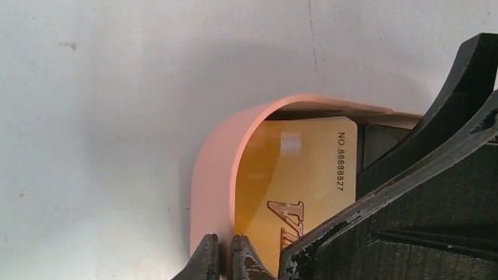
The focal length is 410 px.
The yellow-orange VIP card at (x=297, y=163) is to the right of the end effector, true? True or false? True
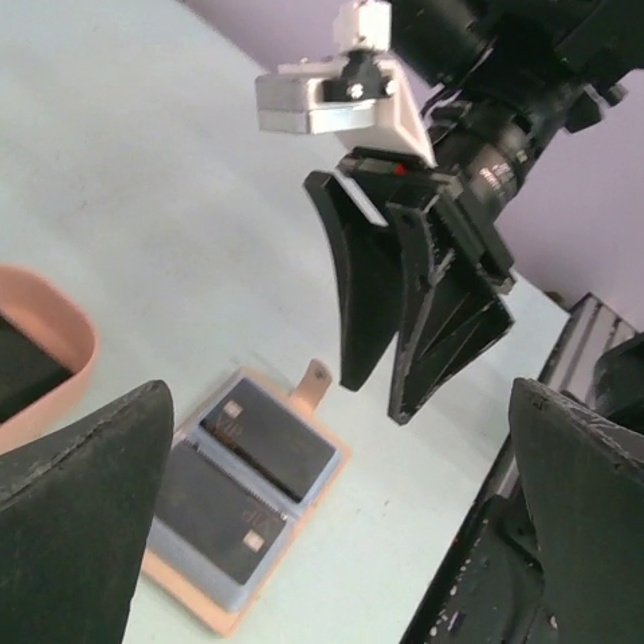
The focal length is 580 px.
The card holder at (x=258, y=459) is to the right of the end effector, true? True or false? False
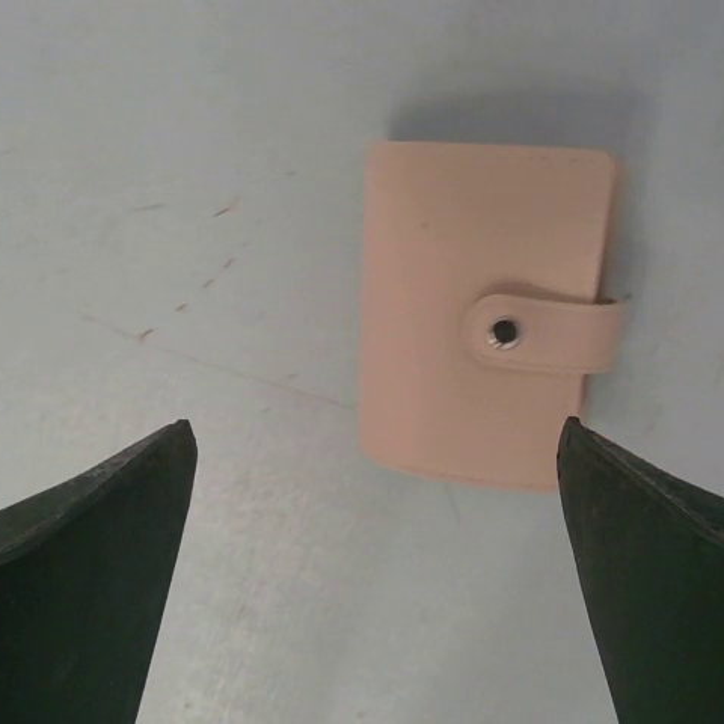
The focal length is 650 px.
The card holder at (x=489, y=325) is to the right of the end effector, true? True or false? True
